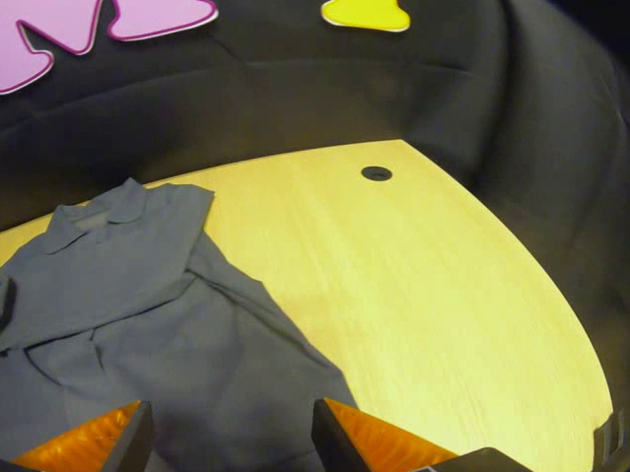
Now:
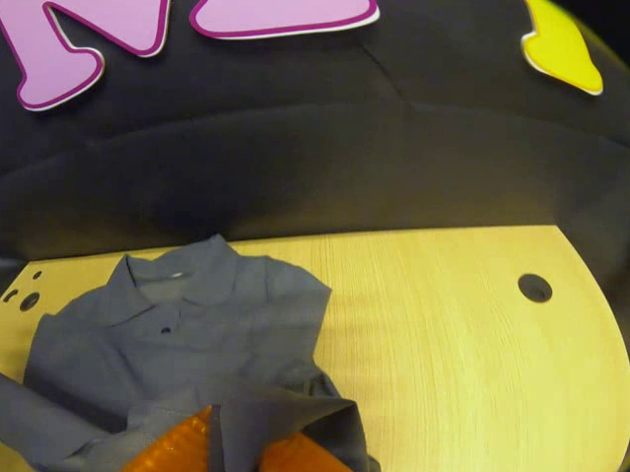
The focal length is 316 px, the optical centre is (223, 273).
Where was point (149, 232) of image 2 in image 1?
[76, 187]
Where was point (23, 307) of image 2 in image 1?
out of view
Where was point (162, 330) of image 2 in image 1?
[95, 243]
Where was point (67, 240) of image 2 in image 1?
[11, 206]
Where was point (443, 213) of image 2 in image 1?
[295, 138]
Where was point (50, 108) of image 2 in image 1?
[12, 92]
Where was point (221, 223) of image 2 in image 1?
[131, 170]
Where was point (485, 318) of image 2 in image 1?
[334, 193]
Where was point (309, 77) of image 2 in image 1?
[178, 57]
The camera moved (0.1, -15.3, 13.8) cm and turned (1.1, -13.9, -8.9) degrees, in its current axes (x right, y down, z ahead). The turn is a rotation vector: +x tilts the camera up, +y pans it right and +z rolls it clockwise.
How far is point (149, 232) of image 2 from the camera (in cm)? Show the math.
Match in image 1: (76, 187)
Lens distortion: too large to triangulate
Depth ≈ 49.7 cm
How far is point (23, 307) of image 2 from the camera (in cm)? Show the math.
Match in image 1: out of view, so can't triangulate
Depth ≈ 56.7 cm
